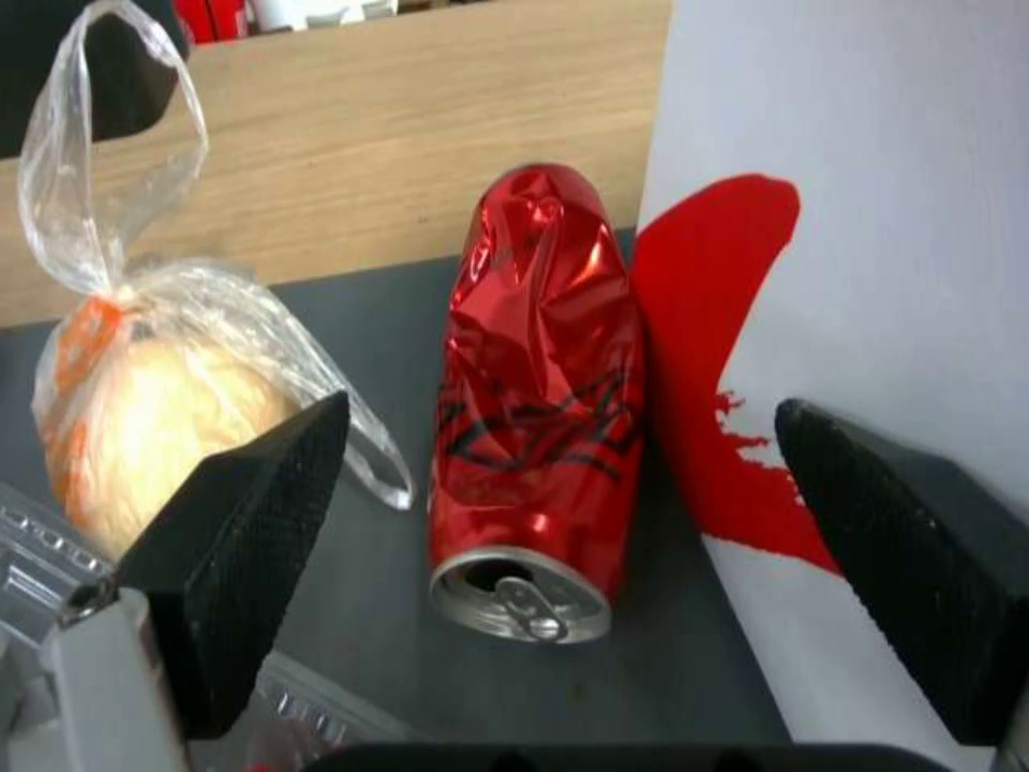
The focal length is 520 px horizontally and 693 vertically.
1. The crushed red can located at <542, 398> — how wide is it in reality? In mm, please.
69 mm
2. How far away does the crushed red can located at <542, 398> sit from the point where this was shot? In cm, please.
16.5 cm
